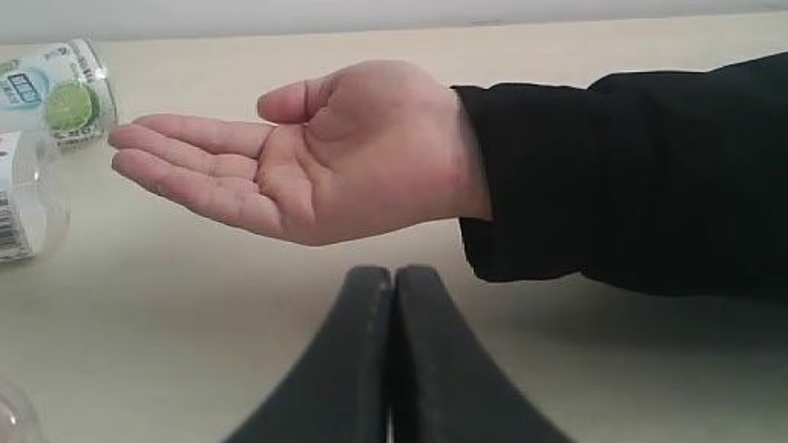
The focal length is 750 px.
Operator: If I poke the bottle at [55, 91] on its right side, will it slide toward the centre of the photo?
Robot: no
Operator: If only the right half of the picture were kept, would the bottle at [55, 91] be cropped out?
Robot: yes
